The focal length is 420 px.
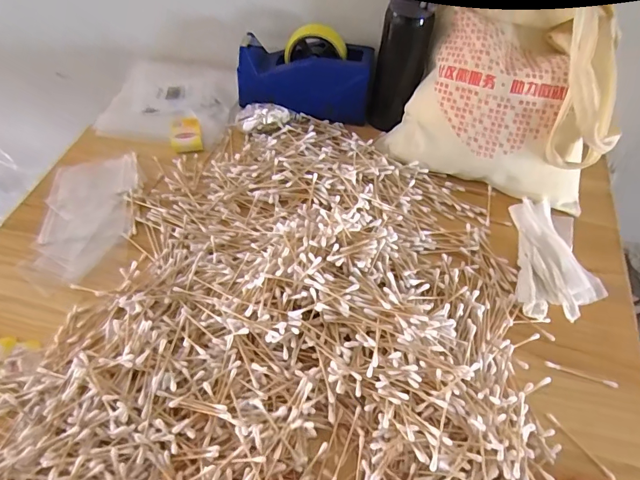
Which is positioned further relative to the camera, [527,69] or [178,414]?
[527,69]

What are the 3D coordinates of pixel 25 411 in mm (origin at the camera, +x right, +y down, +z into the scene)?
(-274, 159, 393)

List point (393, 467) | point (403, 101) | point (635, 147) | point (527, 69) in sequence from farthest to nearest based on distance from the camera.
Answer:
point (635, 147) > point (403, 101) > point (527, 69) > point (393, 467)

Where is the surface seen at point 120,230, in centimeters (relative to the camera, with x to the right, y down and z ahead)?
(-25.3, -1.3, 53.7)

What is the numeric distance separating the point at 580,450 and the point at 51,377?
51.9 cm

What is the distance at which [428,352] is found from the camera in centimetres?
41.2

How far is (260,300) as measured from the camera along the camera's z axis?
0.439 m

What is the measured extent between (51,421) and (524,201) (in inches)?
23.12

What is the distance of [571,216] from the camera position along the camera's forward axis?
56.9 centimetres

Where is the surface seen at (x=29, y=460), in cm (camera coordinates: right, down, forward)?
(-25.5, 19.3, 37.2)

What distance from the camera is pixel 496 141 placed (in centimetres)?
53.2

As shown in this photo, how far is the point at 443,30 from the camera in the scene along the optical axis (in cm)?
55.0

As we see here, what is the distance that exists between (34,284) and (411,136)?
50.8cm

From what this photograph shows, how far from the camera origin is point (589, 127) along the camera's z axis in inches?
18.23

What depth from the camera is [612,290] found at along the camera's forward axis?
50.0 cm

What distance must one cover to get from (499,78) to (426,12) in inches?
4.67

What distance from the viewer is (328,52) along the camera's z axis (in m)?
0.609

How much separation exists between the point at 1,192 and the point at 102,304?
0.763 m

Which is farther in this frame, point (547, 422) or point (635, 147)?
point (635, 147)

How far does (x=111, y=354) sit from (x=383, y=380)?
27.2cm

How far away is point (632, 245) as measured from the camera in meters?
0.796

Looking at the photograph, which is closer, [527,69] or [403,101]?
[527,69]

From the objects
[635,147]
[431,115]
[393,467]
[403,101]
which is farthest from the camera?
[635,147]
